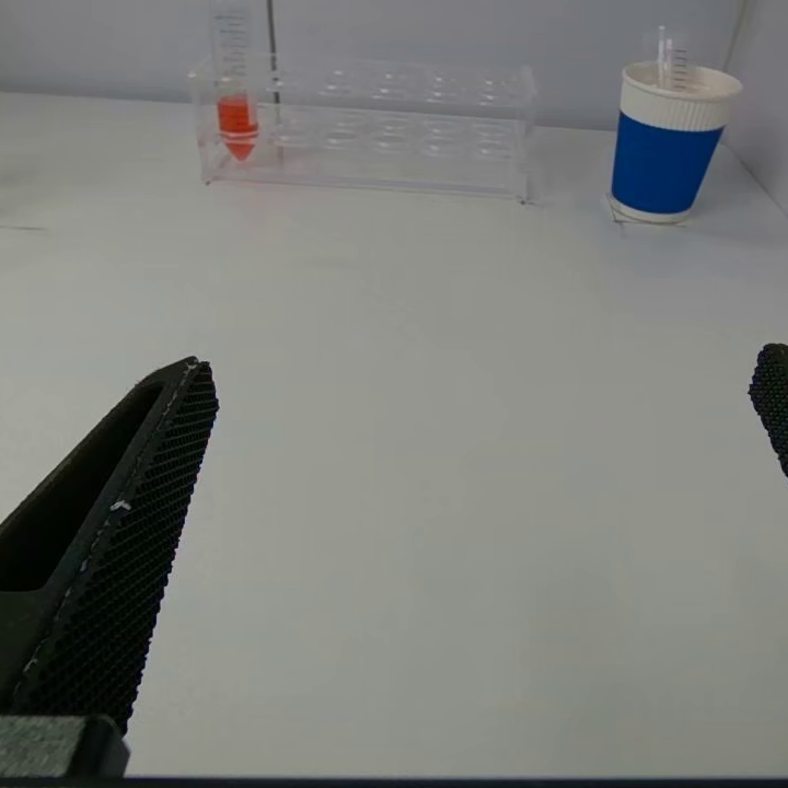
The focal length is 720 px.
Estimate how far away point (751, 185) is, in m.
0.569
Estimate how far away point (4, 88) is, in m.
0.662
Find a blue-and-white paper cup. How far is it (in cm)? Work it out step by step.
Pixel: (669, 118)
Edges: (667, 223), (681, 90)
Span in the image = sqrt((681 - 667)^2 + (223 - 90)^2) = 134 px
Real span ≈ 9.0 cm
Distance = focal length * real span / span in the image = 720 * 9.0 / 134 = 48.4 cm
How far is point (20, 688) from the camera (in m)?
0.068
